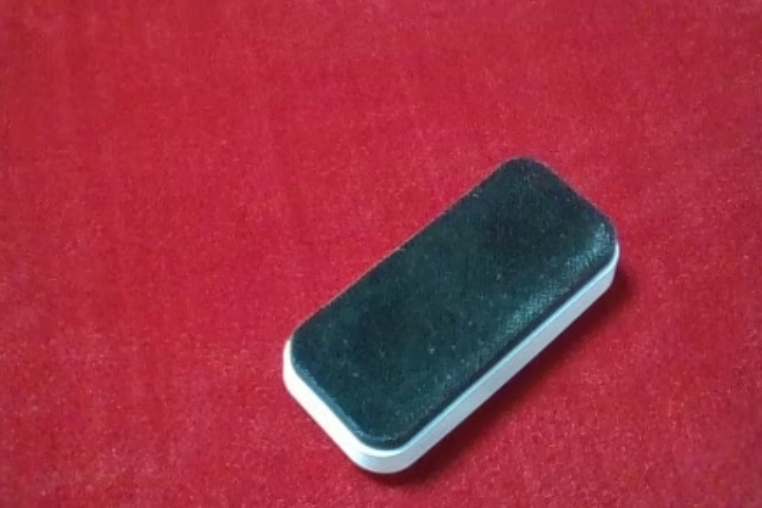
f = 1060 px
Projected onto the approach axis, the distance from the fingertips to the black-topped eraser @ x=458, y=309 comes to 22.1 centimetres.
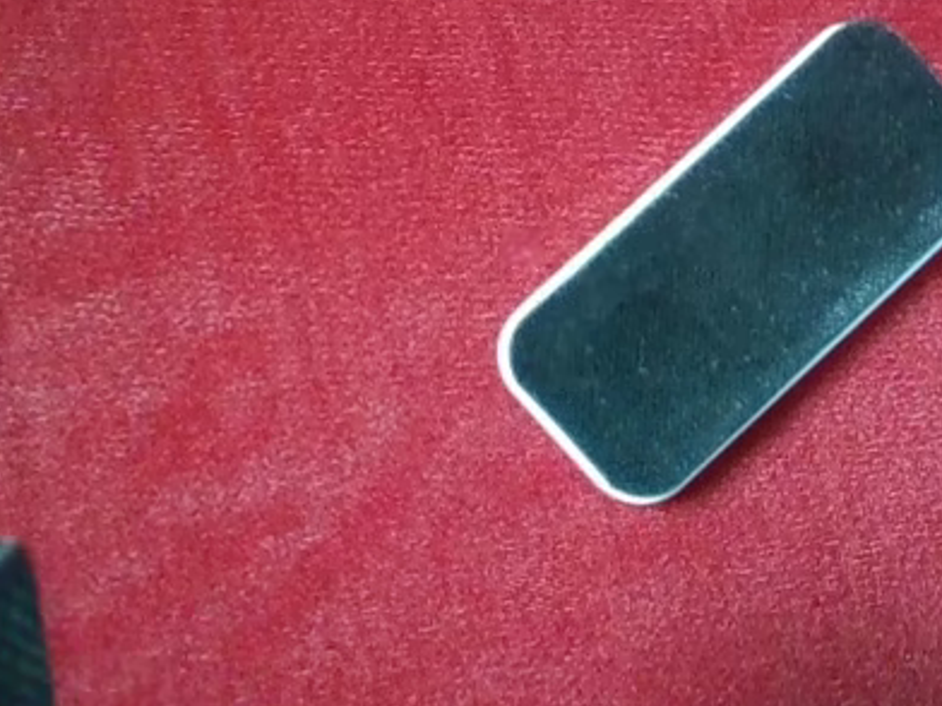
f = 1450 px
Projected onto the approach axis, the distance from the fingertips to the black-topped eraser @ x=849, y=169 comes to 22.5 centimetres.
